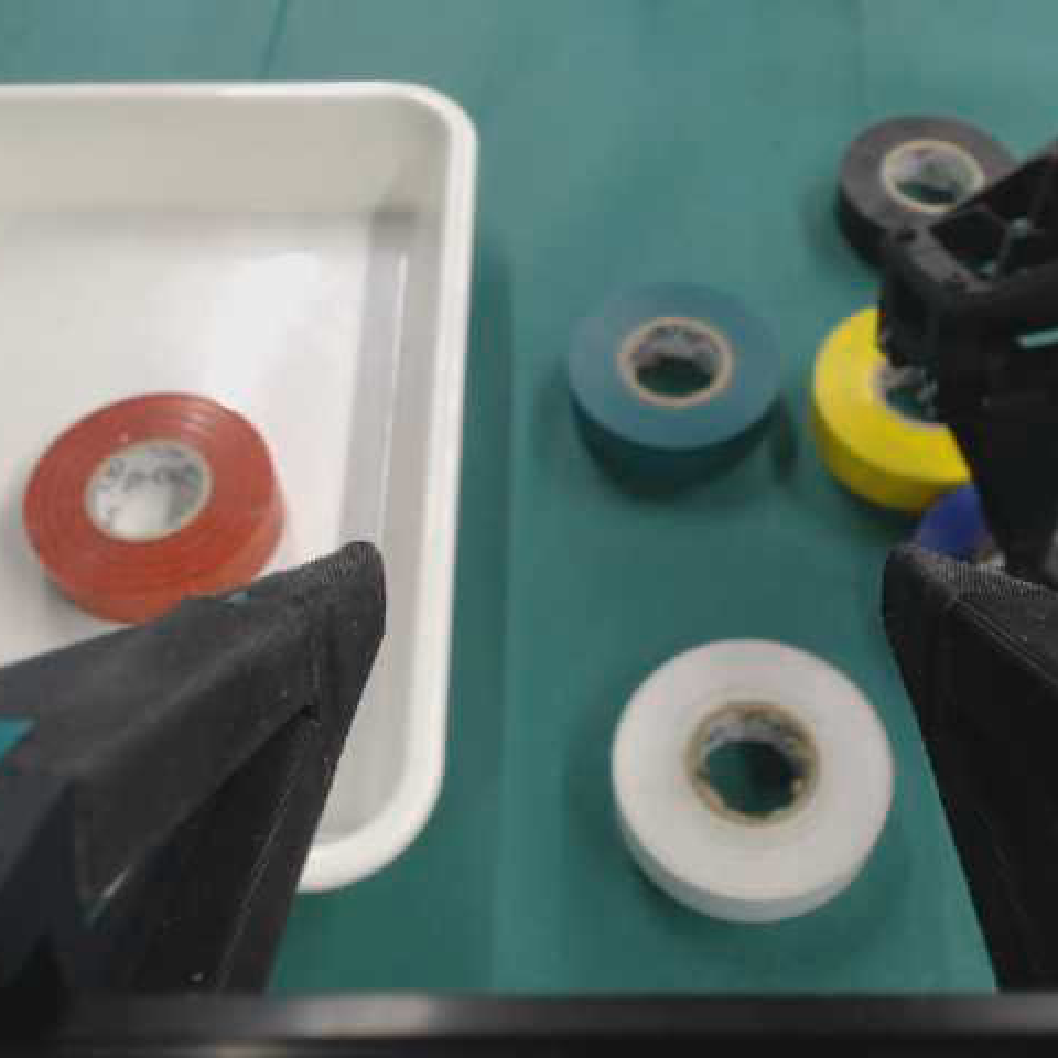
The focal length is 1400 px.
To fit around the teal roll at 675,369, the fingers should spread 68 millimeters.
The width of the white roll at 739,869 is 75 millimeters.
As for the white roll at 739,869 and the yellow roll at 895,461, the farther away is the yellow roll.
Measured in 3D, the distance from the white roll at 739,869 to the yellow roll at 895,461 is 145 millimeters.
